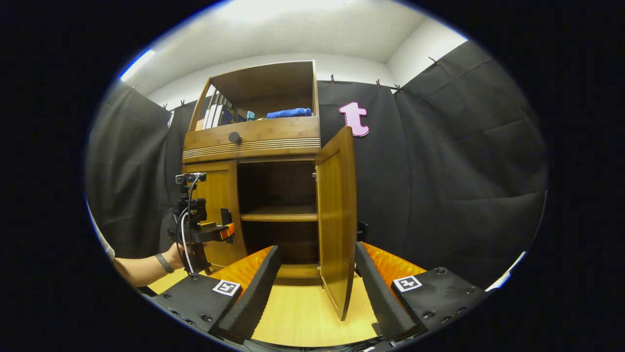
| range offset point (400, 89) behind point (244, 237) | 464 mm |
| distance camera to point (308, 98) | 874 mm |
| point (400, 89) → point (220, 257) length | 1733 mm |
| distance camera to point (335, 203) | 302 mm |
| depth at point (430, 122) | 784 mm |
| estimated depth of point (446, 179) | 706 mm |
